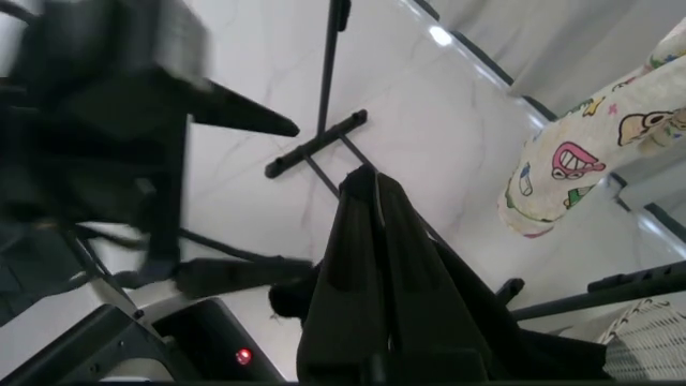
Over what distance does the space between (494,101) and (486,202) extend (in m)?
0.438

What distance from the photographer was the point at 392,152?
3.861ft

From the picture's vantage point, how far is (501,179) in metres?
1.193

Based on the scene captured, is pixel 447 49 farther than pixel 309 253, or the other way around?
pixel 447 49

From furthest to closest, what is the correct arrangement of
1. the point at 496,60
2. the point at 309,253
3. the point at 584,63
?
the point at 496,60 → the point at 584,63 → the point at 309,253

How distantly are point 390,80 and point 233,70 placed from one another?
1.881 feet

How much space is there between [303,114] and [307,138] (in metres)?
0.100

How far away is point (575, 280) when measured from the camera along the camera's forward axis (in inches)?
42.64

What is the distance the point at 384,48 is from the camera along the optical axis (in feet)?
4.508

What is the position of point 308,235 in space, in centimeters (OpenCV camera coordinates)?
(-9.4, 12.2, 101.2)

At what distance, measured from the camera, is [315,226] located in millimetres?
1026

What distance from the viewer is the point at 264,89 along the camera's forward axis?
1.202m

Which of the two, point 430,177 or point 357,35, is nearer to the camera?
point 430,177

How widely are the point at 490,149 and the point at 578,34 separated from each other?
0.444m

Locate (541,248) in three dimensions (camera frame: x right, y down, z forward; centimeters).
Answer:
(64.8, 17.7, 111.2)

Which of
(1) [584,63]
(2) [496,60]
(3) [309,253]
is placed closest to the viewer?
(3) [309,253]

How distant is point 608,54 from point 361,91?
0.799m

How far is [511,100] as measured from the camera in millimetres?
1346

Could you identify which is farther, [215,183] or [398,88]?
[398,88]

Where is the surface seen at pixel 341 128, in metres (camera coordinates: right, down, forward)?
(0.003, -0.215, 1.150)

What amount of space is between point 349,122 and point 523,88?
2.291 feet

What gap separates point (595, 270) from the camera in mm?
1105

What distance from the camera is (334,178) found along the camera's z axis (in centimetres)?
109.9
